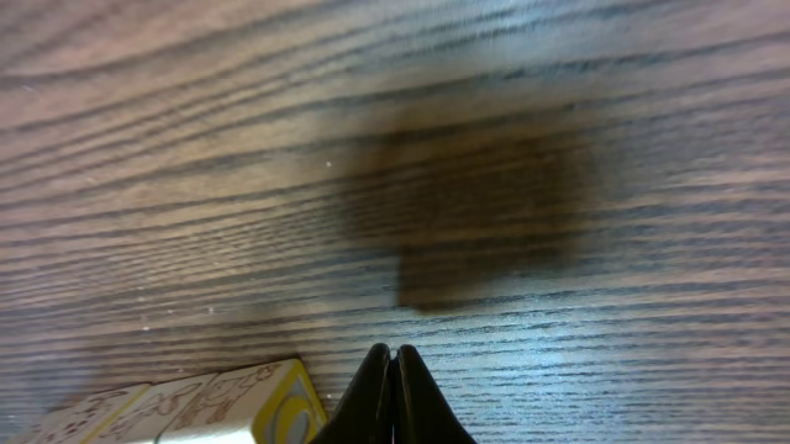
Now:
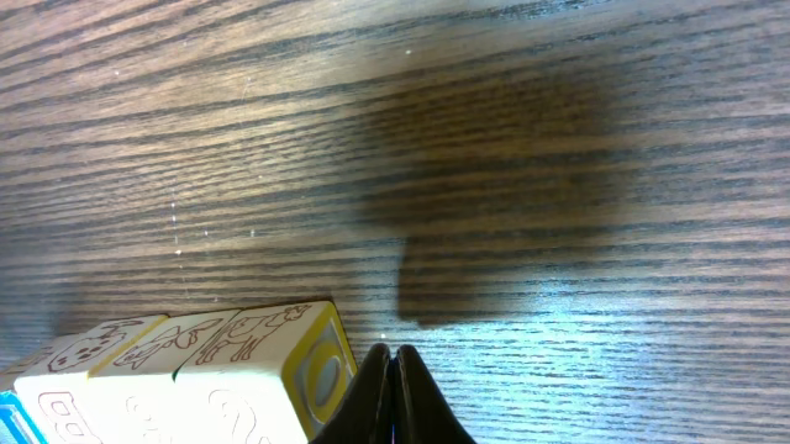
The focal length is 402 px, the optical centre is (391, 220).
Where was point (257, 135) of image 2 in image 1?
[211, 229]
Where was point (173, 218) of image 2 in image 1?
[140, 299]
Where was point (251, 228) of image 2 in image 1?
[209, 306]
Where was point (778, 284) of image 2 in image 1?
[636, 339]
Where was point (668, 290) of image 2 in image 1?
[555, 347]
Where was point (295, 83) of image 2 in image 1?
[242, 187]
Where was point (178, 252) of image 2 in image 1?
[145, 328]
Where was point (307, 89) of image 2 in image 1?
[251, 193]
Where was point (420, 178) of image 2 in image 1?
[347, 262]
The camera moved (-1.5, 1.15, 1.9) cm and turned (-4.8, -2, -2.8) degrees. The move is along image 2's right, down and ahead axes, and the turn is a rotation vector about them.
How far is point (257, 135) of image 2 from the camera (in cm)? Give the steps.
Match in image 1: (211, 229)
Lens distortion: small
With the camera's turn undone = (211, 229) rotated by (4.8, 2, 2.8) degrees = (228, 187)
Parallax in y = 187 - 135 = 52 px
Pixels from centre = 187 - 220 = -33 px
Depth = (focal length · move down - pixels from centre · move ahead) / parallax = (402 · 1.15 - (-33) · 1.9) / 52 = (462.3 - (-62.7)) / 52 = 525 / 52 = 10.1 cm
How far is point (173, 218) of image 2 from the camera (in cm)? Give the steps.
Match in image 1: (140, 299)
Lens distortion: small
With the camera's turn undone = (140, 299) rotated by (4.8, 2, 2.8) degrees = (159, 252)
Parallax in y = 252 - 218 = 34 px
Pixels from centre = 252 - 220 = 32 px
Depth = (focal length · move down - pixels from centre · move ahead) / parallax = (402 · 1.15 - 32 · 1.9) / 34 = (462.3 - 60.8) / 34 = 401.5 / 34 = 11.8 cm
